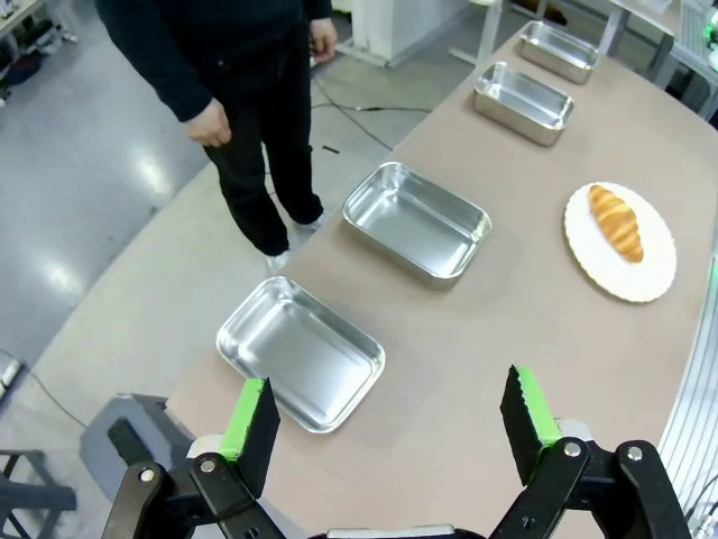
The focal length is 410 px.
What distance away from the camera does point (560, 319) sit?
1.726ft

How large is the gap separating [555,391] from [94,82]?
129.34 inches

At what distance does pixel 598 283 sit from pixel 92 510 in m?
1.796

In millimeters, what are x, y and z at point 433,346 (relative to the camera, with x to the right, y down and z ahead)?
(96, 92, 518)

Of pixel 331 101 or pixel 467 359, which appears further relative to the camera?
pixel 331 101

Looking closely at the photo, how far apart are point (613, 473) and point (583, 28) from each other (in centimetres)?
354.8

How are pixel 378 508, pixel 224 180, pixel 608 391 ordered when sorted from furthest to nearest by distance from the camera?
1. pixel 224 180
2. pixel 608 391
3. pixel 378 508

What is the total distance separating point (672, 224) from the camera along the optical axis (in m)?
0.590

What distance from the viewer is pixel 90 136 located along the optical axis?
2.050m

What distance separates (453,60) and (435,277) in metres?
2.142

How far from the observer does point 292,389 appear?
0.496 metres

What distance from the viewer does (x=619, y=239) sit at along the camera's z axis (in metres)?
0.545

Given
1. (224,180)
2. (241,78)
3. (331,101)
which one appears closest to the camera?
(241,78)

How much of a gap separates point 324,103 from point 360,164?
47.5 centimetres

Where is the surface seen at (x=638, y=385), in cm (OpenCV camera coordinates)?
(40.3, 15.9, 47.6)

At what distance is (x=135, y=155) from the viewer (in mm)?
1932

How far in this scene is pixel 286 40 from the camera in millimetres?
780

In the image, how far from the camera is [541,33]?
798 millimetres

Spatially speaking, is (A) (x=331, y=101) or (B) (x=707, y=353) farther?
(A) (x=331, y=101)

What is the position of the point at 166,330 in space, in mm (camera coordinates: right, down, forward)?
(-776, 222, 1509)

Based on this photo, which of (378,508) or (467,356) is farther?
(467,356)

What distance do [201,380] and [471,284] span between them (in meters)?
0.392

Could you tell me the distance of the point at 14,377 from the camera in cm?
139.8
